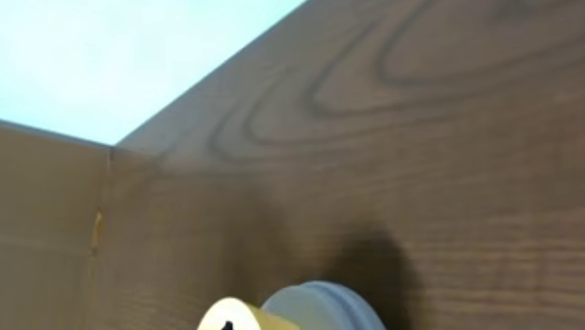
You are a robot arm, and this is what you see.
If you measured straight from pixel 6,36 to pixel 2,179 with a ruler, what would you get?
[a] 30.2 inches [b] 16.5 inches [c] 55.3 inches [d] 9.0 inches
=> [b]
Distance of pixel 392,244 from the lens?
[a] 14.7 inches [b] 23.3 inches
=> [a]
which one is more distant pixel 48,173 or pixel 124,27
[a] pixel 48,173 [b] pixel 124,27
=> [a]
